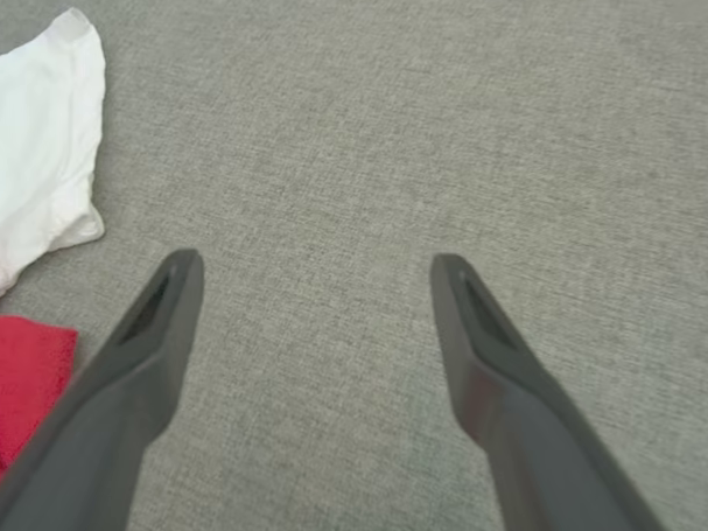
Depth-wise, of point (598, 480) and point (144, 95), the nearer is point (598, 480).
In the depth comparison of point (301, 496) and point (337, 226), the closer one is point (301, 496).
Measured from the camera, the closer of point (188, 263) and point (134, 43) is point (188, 263).
